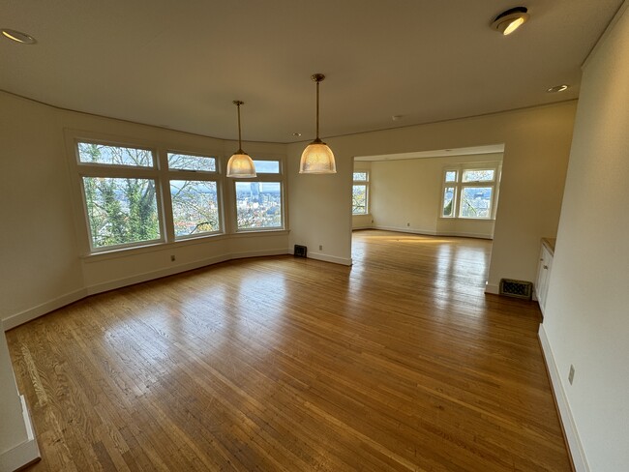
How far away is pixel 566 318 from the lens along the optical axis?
203 cm

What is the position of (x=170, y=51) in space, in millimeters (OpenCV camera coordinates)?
(-1161, -1489, 2064)

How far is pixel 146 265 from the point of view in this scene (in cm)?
464

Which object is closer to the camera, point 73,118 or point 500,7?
point 500,7

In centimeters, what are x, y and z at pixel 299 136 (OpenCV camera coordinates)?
(-32, -210, 540)

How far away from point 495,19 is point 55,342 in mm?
4840

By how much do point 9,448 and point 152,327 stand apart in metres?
1.61

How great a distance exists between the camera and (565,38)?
1.89 meters

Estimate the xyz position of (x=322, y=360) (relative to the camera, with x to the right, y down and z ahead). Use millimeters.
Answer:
(79, 1195, 2457)

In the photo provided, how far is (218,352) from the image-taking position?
8.45 feet

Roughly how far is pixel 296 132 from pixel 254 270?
9.48 ft

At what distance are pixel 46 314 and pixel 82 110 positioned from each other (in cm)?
283

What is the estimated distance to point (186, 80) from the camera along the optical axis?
8.54 feet

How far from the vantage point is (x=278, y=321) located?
3.20 metres

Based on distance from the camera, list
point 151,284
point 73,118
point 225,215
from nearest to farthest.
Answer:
1. point 73,118
2. point 151,284
3. point 225,215

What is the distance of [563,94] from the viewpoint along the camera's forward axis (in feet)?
9.88

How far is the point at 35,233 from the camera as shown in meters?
3.26

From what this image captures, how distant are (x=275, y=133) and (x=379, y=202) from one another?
6504 millimetres

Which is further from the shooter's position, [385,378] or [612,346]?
[385,378]

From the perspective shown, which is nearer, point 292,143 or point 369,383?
point 369,383

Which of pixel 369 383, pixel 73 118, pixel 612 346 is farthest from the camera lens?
pixel 73 118

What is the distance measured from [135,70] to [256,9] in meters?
1.52

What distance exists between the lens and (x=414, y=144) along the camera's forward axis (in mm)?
4363
